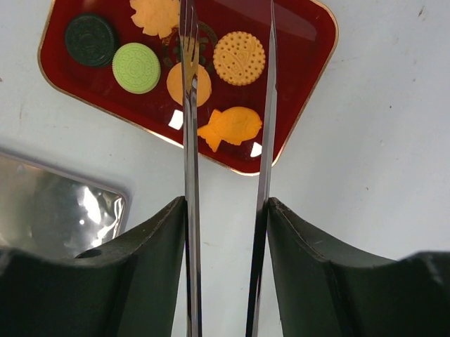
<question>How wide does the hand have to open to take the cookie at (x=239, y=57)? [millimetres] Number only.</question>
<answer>48</answer>
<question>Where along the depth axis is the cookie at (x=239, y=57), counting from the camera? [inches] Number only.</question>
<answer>9.9</answer>
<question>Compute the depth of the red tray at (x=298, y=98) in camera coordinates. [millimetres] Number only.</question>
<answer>266</answer>
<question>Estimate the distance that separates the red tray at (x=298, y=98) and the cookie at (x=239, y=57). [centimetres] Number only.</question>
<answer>6.8</answer>
